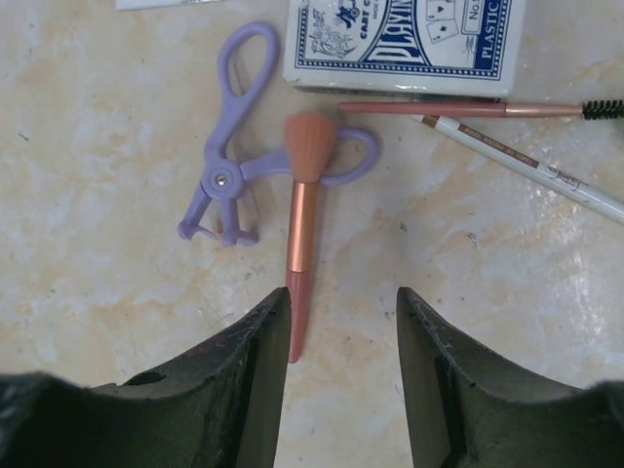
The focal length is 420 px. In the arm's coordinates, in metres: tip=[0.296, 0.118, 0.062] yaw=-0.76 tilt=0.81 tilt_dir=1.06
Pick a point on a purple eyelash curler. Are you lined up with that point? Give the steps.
Purple eyelash curler: pixel (221, 187)
Going straight down, the gripper lands at: (370, 271)
Gap right in the picture ≈ -0.062 m
Gap up in the picture ≈ 0.038 m
Picture right, in the arm's axes = (cos(yaw), sin(yaw)) = (cos(-0.76), sin(-0.76)) = (0.725, -0.689)
Picture up, in the arm's axes = (-sin(yaw), cos(yaw)) = (0.689, 0.725)
Move = gap right · picture right + gap up · picture up = -0.062 · (0.725, -0.689) + 0.038 · (0.689, 0.725) = (-0.019, 0.070) m
New position = tip + move = (0.296, 0.118) + (-0.019, 0.070) = (0.277, 0.188) m
Length of the move = √((-0.019)² + 0.070²) = 0.073 m
Lined up (within 0.02 m)? 0.073 ≥ 0.02, so no
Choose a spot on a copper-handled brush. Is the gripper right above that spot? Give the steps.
Copper-handled brush: pixel (310, 129)
Going straight down, the gripper lands at: (370, 271)
Gap right in the picture ≈ -0.021 m
Gap up in the picture ≈ 0.061 m
Picture right, in the arm's axes = (cos(yaw), sin(yaw)) = (cos(-0.76), sin(-0.76)) = (0.725, -0.689)
Picture up, in the arm's axes = (-sin(yaw), cos(yaw)) = (0.689, 0.725)
Move = gap right · picture right + gap up · picture up = -0.021 · (0.725, -0.689) + 0.061 · (0.689, 0.725) = (0.027, 0.059) m
New position = tip + move = (0.296, 0.118) + (0.027, 0.059) = (0.323, 0.177) m
Length of the move = √(0.027² + 0.059²) = 0.065 m
Lined up (within 0.02 m)? 0.065 ≥ 0.02, so no
